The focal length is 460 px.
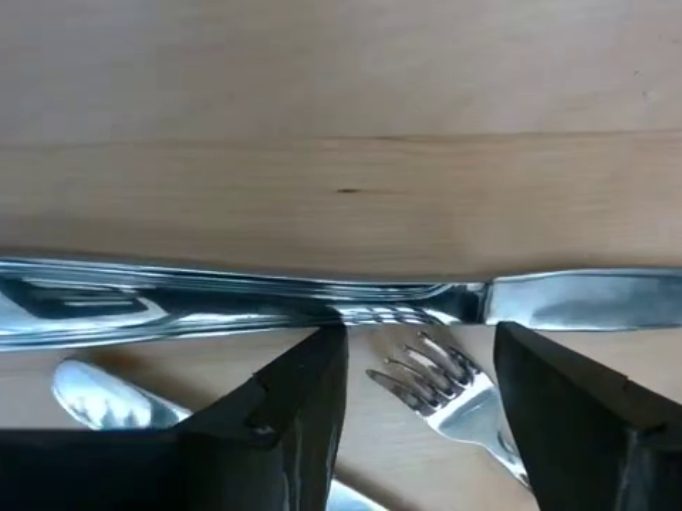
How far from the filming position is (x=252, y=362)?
0.110 m

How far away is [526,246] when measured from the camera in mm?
107

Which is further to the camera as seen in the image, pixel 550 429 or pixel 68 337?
pixel 68 337

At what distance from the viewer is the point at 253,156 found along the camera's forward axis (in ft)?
0.290

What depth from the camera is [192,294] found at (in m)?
0.098

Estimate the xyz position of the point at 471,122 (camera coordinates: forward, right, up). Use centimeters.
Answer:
(9.2, 2.7, 2.7)

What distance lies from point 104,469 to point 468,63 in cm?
8.5

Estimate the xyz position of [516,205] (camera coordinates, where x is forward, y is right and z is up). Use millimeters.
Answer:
(102, 40, 11)

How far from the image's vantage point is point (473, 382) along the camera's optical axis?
0.395ft

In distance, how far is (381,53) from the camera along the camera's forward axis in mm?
84

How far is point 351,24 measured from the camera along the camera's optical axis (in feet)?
0.266

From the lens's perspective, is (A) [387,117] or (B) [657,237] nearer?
(A) [387,117]

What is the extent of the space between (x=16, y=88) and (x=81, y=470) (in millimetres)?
69

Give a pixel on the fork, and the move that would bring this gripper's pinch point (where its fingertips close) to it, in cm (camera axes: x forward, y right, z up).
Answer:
(439, 391), offset (1.1, 1.0, -1.6)

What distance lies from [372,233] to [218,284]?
3.4 centimetres

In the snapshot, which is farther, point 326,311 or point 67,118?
point 326,311

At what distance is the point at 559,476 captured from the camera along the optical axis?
0.236 ft

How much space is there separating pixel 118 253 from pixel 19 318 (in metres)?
0.024
